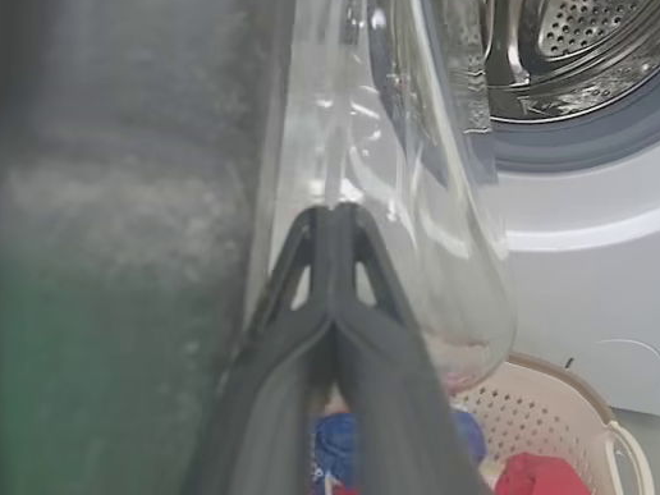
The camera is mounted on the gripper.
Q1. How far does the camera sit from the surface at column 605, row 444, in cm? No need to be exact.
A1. 58

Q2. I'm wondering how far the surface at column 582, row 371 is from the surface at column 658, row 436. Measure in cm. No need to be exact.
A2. 15

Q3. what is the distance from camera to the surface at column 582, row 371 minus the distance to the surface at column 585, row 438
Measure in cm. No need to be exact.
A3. 11

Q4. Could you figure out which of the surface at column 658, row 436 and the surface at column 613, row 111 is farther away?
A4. surface at column 658, row 436

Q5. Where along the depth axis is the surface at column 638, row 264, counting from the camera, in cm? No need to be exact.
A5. 61

